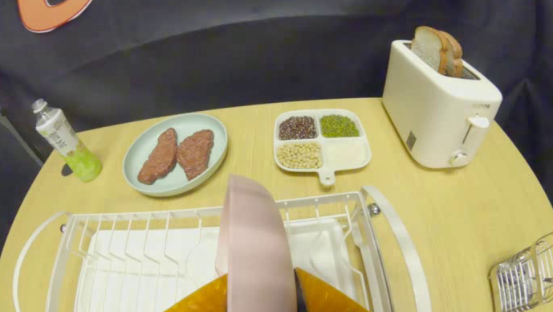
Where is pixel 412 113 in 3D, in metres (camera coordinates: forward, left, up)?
(0.376, -0.221, 0.082)

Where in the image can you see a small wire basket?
(527, 275)

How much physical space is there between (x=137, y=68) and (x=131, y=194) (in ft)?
1.146

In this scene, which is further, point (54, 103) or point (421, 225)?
point (54, 103)

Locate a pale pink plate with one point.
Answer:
(252,263)

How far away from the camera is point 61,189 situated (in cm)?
43.5

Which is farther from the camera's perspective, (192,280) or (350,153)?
(350,153)

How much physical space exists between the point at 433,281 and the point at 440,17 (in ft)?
2.146

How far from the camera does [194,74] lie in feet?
1.843

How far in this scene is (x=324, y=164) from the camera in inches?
16.15

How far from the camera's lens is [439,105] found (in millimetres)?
297

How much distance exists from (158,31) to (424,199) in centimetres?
63.5

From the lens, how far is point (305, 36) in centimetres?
51.3

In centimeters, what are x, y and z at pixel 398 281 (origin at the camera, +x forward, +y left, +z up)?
(26.4, -15.8, -17.8)

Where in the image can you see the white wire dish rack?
[122, 263]

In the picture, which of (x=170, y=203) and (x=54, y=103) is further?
(x=54, y=103)

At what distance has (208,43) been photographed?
1.665ft

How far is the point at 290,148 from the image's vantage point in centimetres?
44.9

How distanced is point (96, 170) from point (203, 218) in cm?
28.7

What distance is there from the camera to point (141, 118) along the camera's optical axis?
63.6 cm
